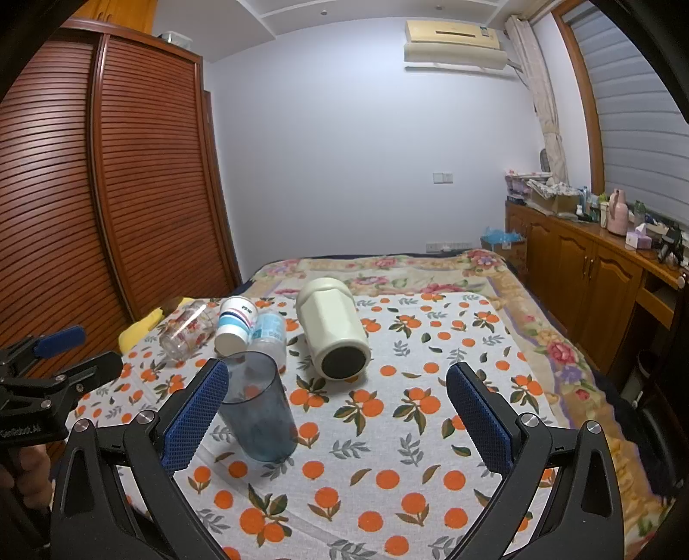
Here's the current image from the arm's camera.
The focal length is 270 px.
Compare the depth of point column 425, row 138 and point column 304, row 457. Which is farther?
point column 425, row 138
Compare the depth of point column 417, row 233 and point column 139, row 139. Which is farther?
point column 417, row 233
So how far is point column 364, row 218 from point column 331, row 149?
67 centimeters
